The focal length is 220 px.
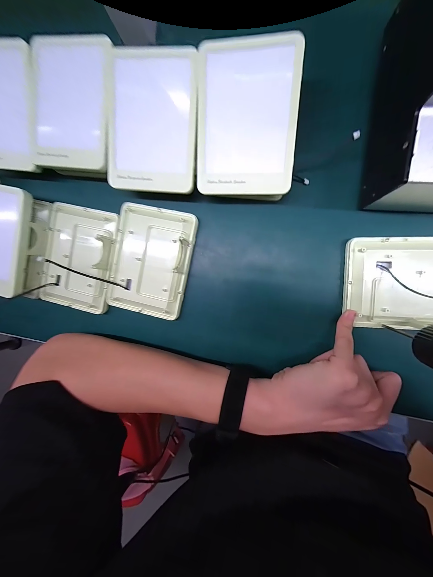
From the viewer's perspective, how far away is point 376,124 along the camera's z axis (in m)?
0.235

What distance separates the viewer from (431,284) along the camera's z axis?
0.748 ft

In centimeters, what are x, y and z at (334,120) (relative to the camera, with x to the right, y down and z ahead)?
(13.3, -18.9, 24.9)

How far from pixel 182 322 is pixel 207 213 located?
0.144 metres

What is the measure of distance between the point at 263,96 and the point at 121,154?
165 mm

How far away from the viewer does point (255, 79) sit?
217mm

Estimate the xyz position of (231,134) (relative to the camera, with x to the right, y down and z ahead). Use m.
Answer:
(0.016, -0.162, 0.233)

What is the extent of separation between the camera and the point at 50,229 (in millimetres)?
297

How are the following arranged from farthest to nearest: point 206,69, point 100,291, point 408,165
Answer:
point 100,291
point 206,69
point 408,165

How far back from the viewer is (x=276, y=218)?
0.263 meters

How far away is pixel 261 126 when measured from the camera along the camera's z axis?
0.226 m

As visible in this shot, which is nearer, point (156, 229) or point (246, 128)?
point (246, 128)

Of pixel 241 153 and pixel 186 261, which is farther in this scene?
pixel 186 261

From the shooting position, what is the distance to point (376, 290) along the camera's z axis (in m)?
0.238

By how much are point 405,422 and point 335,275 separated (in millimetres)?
358

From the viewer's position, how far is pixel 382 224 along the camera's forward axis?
0.246m

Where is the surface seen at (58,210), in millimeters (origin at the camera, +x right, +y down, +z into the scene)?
(-210, -104, 294)

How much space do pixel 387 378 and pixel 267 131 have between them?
285 millimetres

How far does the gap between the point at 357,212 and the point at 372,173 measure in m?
0.042

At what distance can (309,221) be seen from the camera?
10.17 inches

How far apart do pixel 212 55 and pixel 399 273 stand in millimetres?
290

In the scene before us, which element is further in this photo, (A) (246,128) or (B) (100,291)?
(B) (100,291)

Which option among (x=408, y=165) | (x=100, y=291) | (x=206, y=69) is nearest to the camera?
(x=408, y=165)
